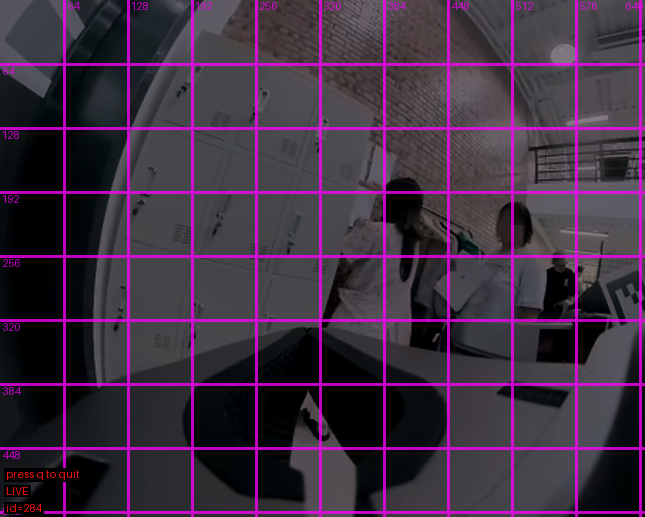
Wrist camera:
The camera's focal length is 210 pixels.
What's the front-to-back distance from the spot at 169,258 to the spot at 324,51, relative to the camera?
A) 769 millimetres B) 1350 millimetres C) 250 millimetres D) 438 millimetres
D)
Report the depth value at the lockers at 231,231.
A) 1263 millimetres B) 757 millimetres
B)
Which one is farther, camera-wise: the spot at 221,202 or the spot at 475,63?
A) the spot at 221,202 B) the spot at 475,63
B)
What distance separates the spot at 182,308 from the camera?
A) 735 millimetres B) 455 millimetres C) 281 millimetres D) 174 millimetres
A)
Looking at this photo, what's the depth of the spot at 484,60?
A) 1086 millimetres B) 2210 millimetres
B)
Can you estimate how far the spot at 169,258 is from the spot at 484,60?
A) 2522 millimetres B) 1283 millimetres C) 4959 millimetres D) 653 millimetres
C)
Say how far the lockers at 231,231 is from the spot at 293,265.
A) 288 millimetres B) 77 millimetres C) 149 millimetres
A)
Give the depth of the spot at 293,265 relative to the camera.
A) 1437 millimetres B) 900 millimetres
B)
